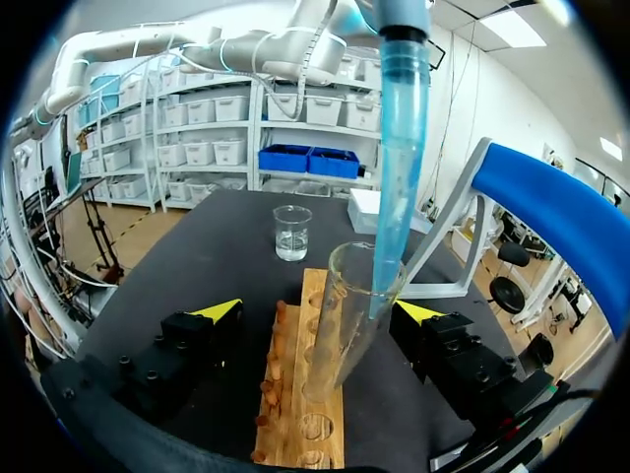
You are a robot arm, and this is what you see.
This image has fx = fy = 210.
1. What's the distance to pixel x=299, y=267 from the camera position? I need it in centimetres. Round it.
Somewhere near 36 centimetres.
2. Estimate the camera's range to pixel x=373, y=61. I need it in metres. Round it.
Estimated at 1.22 metres.
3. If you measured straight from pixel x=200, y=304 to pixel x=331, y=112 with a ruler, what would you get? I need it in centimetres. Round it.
It comes to 155 centimetres.
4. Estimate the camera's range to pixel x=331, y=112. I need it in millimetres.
Around 1409 millimetres.
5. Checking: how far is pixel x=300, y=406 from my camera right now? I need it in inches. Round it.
The depth is 4 inches.
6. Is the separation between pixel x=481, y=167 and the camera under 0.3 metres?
yes
